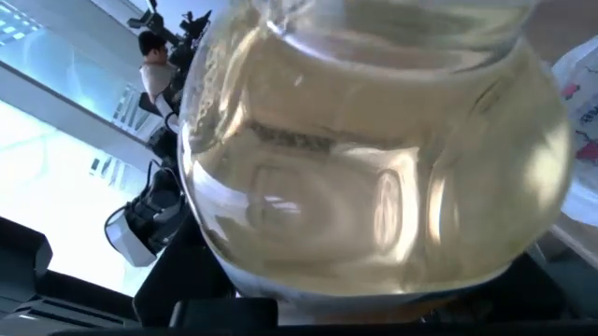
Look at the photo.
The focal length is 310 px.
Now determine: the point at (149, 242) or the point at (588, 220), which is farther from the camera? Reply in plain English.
It would be the point at (149, 242).

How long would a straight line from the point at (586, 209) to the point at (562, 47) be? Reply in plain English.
Approximately 384 millimeters.

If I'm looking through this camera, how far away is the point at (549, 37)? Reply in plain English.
Maybe 618 millimeters.

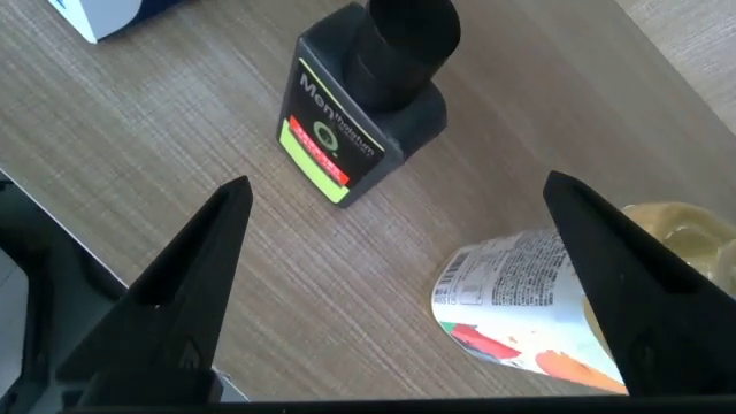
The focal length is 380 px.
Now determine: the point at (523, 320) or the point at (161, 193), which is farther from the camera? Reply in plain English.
It would be the point at (161, 193).

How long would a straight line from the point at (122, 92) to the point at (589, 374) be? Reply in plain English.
Approximately 259 millimeters.

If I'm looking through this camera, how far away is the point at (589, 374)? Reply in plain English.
Maybe 133 millimeters.

